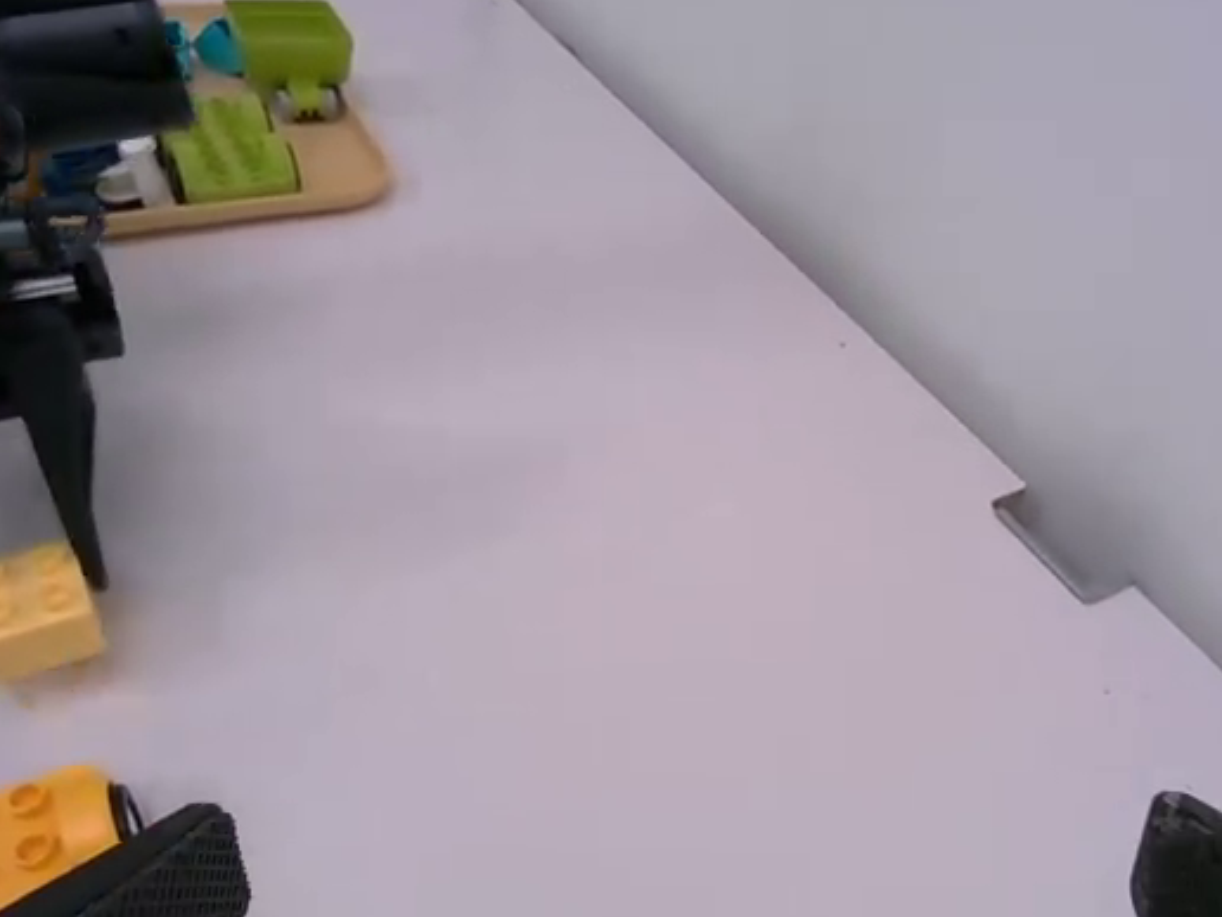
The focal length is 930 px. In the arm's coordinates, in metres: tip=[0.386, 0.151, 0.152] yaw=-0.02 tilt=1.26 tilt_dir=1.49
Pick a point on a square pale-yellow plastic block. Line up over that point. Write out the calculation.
Square pale-yellow plastic block: pixel (27, 605)
Spot straight below the gripper: below the image
Gap right in the image ≈ -0.174 m
Gap up in the image ≈ 0.134 m
Image right, in the arm's axes = (cos(yaw), sin(yaw)) = (cos(-0.02), sin(-0.02)) = (1.000, -0.020)
Image up, in the arm's axes = (-sin(yaw), cos(yaw)) = (0.020, 1.000)
Move = gap right · image right + gap up · image up = -0.174 · (1.000, -0.020) + 0.134 · (0.020, 1.000) = (-0.171, 0.137) m
Target = tip + move = (0.386, 0.151) + (-0.171, 0.137) = (0.215, 0.288) m
Length of the move = √((-0.171)² + 0.137²) = 0.219 m
Lined up already (within 0.02 m)? 0.219 ≥ 0.02, so no
